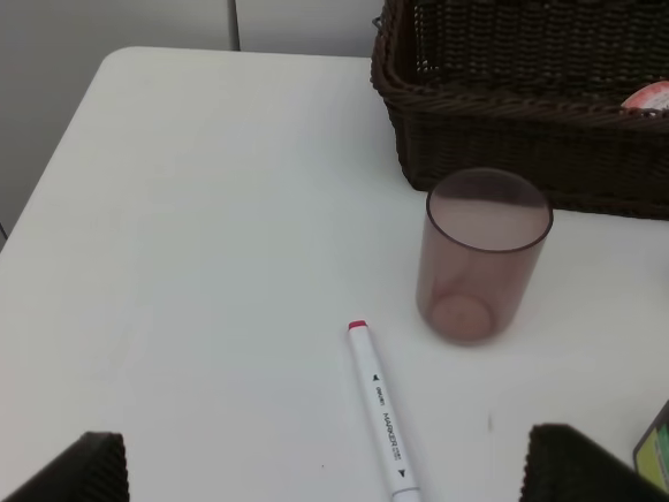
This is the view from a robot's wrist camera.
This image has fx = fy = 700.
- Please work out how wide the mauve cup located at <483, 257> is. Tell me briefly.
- Close to 6.0 cm.
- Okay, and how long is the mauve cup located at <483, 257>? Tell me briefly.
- Roughly 10.1 cm.
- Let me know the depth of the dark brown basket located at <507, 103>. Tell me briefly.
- It's about 41.2 cm away.
